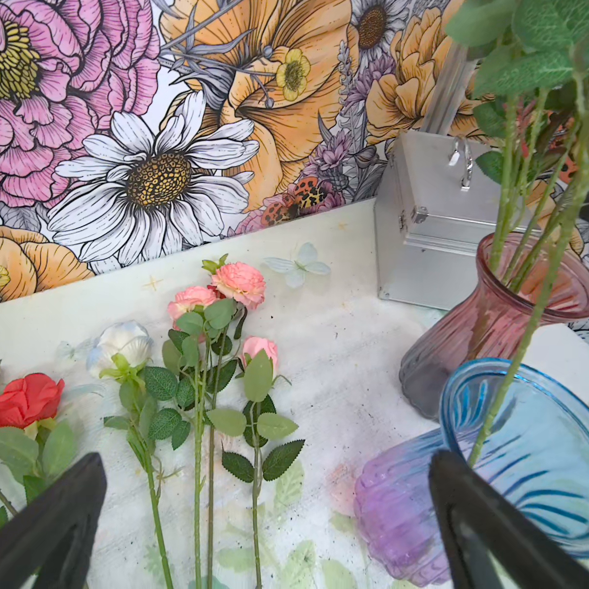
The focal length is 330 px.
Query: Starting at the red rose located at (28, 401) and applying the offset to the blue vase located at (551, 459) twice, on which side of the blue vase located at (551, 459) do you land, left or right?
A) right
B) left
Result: A
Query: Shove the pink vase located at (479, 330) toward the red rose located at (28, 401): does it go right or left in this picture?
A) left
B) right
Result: A
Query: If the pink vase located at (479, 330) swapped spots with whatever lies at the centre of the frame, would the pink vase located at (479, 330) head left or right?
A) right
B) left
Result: B
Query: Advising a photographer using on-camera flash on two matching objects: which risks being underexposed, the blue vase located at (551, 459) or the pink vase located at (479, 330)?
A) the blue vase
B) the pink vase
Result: B
